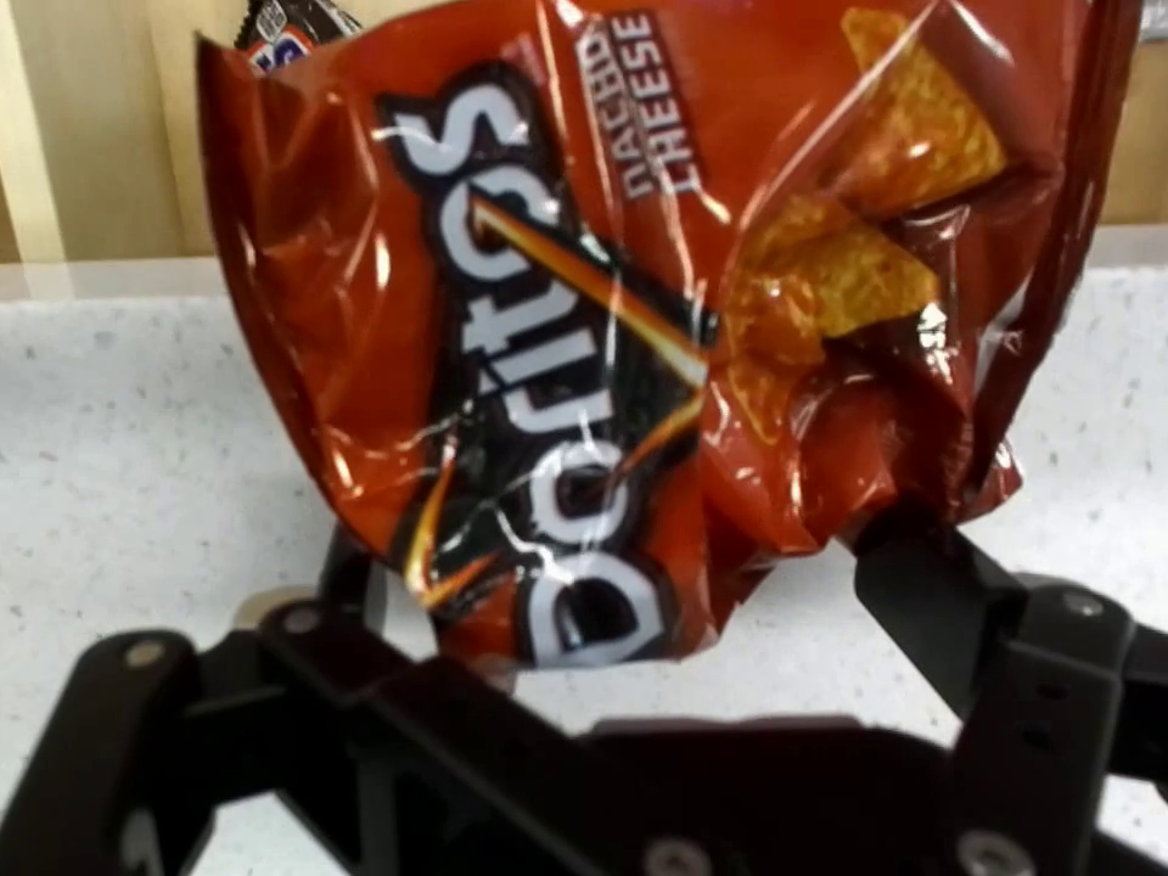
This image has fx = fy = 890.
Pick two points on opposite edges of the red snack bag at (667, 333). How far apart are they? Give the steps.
Physical size: about 11.1 cm
Endpoints: (245, 333), (1051, 333)
Size in pixels = 1051 - 245 = 806 px
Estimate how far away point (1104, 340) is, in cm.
16.8
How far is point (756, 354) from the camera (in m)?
0.12
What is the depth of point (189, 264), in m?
0.20
